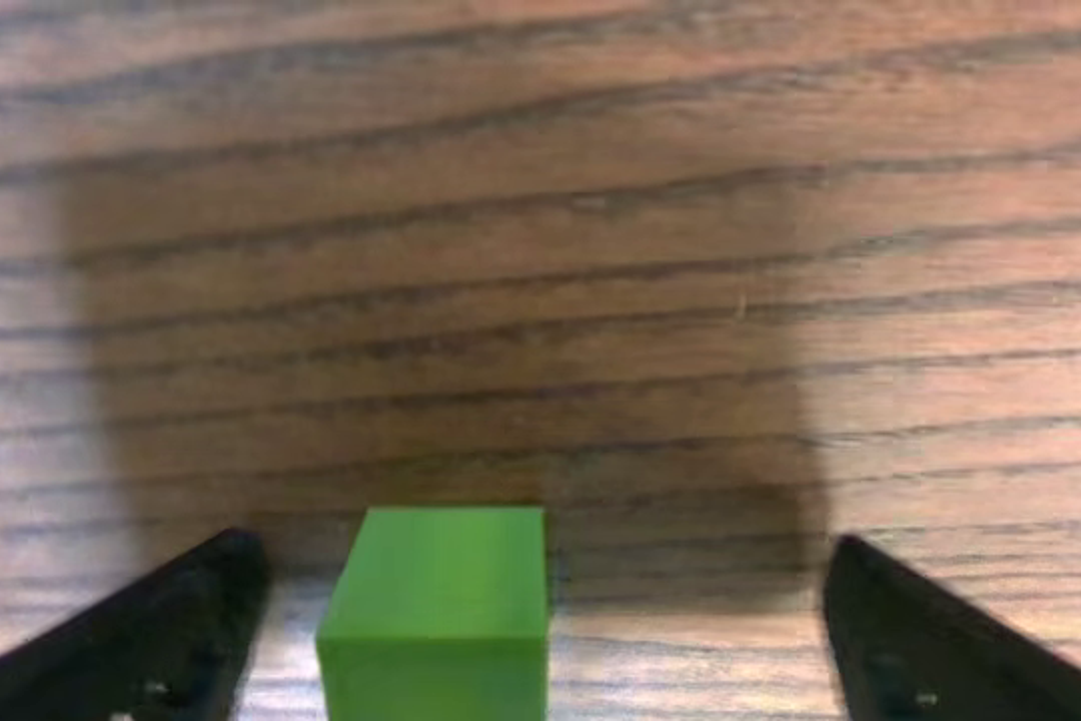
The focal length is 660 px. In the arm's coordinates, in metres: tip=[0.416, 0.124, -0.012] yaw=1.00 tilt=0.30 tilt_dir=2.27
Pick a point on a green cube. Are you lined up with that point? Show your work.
Green cube: at (435, 609)
Where the gripper would land: (543, 561)
Gap right in the image ≈ -0.012 m
Gap up in the image ≈ 0.008 m (measured in the arm's xy plane; from this camera angle, the point appears below the landing spot)
Image right, in the arm's axes = (cos(yaw), sin(yaw)) = (cos(1.00), sin(1.00)) = (0.540, 0.841)
Image up, in the arm's axes = (-sin(yaw), cos(yaw)) = (-0.841, 0.540)
Move = gap right * image right + gap up * image up = -0.012 * (0.540, 0.841) + 0.008 * (-0.841, 0.540) = (-0.013, -0.006) m
Target = tip + move = (0.416, 0.124) + (-0.013, -0.006) = (0.403, 0.118) m
Length of the move = sqrt((-0.013)^2 + (-0.006)^2) = 0.014 m
Lined up (within 0.02 m)? 0.014 < 0.02, so yes
